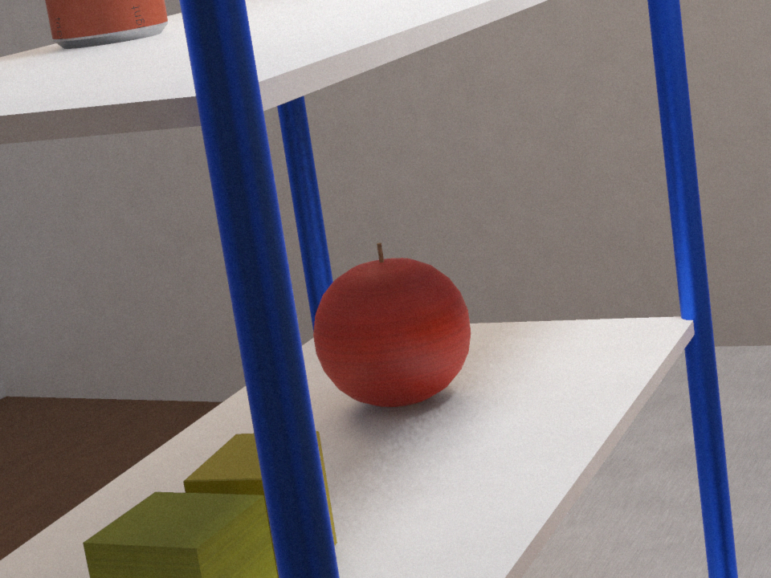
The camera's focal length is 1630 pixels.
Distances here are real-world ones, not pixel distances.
Query: Find the distance between pixel 648,417 and pixel 21,311. Tell me briefly.
Result: 3.72 m
Query: What's the camera depth reading for pixel 21,311? Tell me briefly.
Result: Maybe 4.94 m.
Query: Next, the distance between pixel 705,478 and pixel 525,133. Tell me briefly.
Result: About 3.06 m apart.
Query: Based on this photo, what's the distance between pixel 524,537 and pixel 629,126? Tell me briefly.
Result: Around 3.26 m.
